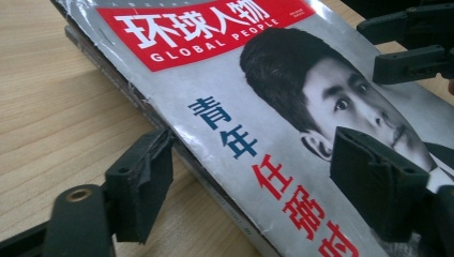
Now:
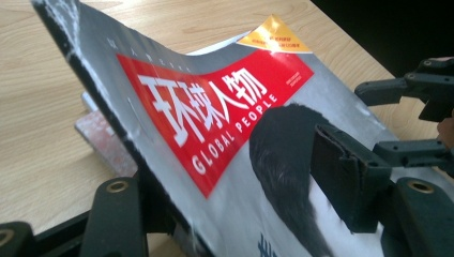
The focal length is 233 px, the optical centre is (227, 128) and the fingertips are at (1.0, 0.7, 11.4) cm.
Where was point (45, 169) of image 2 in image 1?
[41, 81]
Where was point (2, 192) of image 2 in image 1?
[1, 93]
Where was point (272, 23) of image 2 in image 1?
out of view
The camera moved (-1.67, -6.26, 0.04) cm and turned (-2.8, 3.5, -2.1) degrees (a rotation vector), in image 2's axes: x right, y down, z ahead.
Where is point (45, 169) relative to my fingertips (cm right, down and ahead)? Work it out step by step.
Same point in image 1: (41, 81)
Lens distortion: small
Corrected for the turn = (41, 81) rotated by (2.8, -3.5, 2.1) degrees = (16, 59)
Disparity in y = 59 − 169 = -110 px
Pixels from centre = 59 − 128 = -69 px
Depth = (focal length × move down − pixels from centre × move ahead) / disparity = (233 × (-6.26) − (-69) × 0.04) / (-110) = (-1458.58 − (-2.76)) / (-110) = -1455.82 / (-110) = 13.2 cm
Right of the camera = (x − centre x) × depth / focal length = (45 − 227) × 13.2 / 233 = -10.3 cm
Down from the camera = (y − centre y) × depth / focal length = (169 − 128) × 13.2 / 233 = 2.3 cm
From the fingertips = (right, down, depth) − fingertips = (-10.3, 2.3, 13.2) − (1.0, 0.7, 11.4) = (-11.3, 1.6, 1.8) cm
Between the fingers? no
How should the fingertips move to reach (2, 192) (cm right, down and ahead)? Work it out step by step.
Same point in image 1: (1, 93)
Lens distortion: small
Corrected for the turn = (1, 93) rotated by (2.8, -3.5, 2.1) degrees = (-29, 69)
Disparity in y = 69 − 192 = -123 px
Pixels from centre = 69 − 128 = -59 px
Depth = (focal length × move down − pixels from centre × move ahead) / disparity = (233 × (-6.26) − (-59) × 0.04) / (-123) = (-1458.58 − (-2.36)) / (-123) = -1456.22 / (-123) = 11.8 cm
Right of the camera = (x − centre x) × depth / focal length = (2 − 227) × 11.8 / 233 = -11.4 cm
Down from the camera = (y − centre y) × depth / focal length = (192 − 128) × 11.8 / 233 = 3.2 cm
From the fingertips = (right, down, depth) − fingertips = (-11.4, 3.2, 11.8) − (1.0, 0.7, 11.4) = (-12.4, 2.5, 0.4) cm
Between the fingers? no
